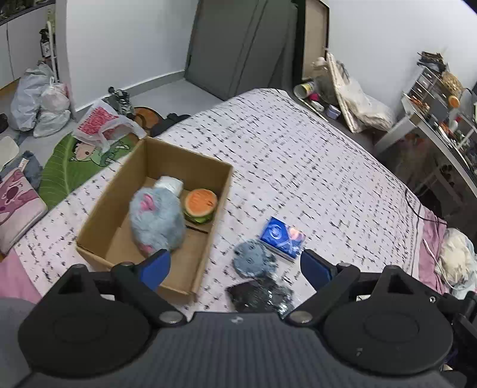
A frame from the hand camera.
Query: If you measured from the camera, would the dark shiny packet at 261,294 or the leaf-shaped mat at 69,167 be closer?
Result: It's the dark shiny packet.
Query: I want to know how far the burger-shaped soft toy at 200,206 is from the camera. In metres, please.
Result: 0.339 m, roughly.
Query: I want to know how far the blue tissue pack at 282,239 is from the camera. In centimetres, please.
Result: 35.5 cm.
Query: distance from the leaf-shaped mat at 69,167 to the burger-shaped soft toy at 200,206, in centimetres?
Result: About 90.4 cm.
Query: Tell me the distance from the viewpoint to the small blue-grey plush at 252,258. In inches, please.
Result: I'd estimate 13.1 in.
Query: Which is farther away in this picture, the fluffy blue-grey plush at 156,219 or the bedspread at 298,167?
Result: The bedspread.
